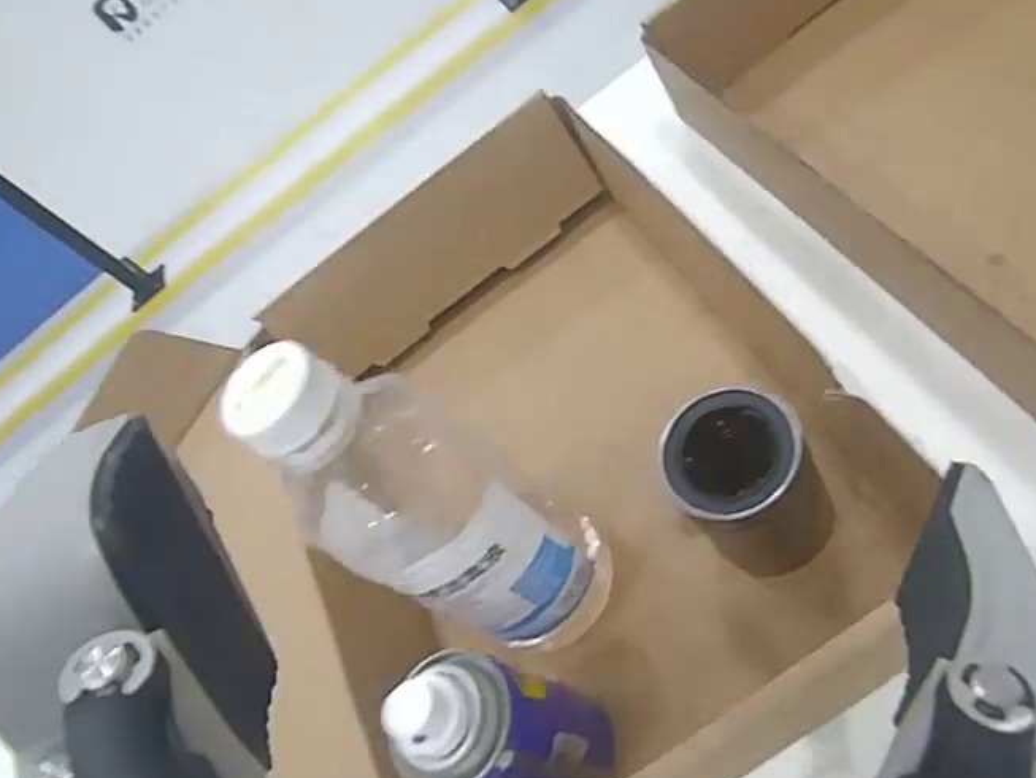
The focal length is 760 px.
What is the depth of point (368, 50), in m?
2.192
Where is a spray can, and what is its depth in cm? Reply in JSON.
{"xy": [476, 727], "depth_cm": 22.6}
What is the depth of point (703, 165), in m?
0.422
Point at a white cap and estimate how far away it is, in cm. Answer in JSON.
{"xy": [286, 396], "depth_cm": 20.0}
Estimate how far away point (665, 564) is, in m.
0.326
